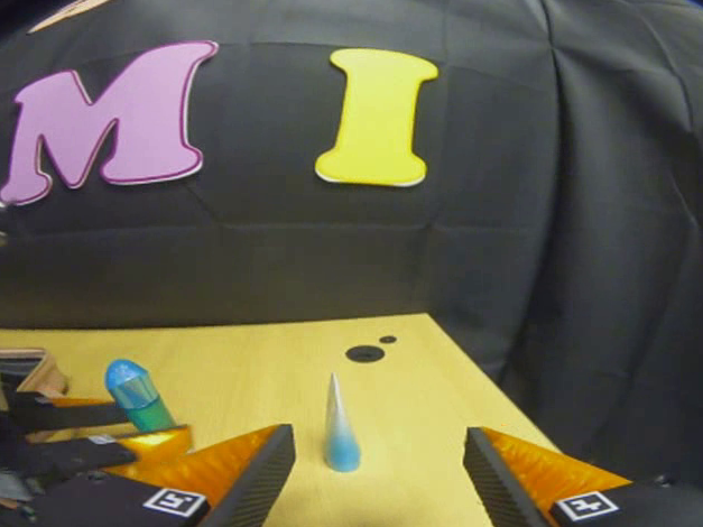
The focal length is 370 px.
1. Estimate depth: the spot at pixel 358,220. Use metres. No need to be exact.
0.56 metres
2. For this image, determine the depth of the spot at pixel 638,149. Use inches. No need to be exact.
19 inches
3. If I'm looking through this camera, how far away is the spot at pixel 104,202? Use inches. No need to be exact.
17 inches
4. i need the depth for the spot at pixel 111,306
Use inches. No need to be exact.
20 inches
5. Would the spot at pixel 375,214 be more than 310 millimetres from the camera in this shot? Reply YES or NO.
YES
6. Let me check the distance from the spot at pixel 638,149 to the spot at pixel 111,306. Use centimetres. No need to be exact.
99 centimetres
